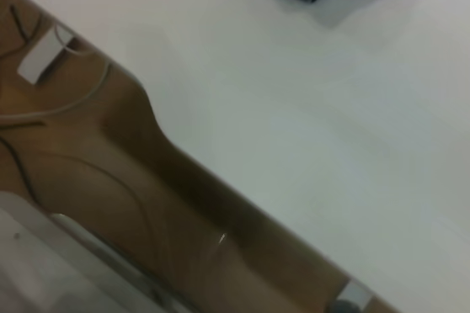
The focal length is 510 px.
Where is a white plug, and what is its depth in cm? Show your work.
Location: (39, 59)
Edge pixels: (35, 45), (54, 62)
Apparent size = sqrt((54 - 35)**2 + (62 - 45)**2) = 25 px
Actual size ~ 6.5 cm
Distance = focal length * actual size / apparent size = 510 * 6.5 / 25 = 132.6 cm
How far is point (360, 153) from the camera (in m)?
0.394
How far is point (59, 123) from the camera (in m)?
1.254
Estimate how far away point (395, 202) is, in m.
0.386
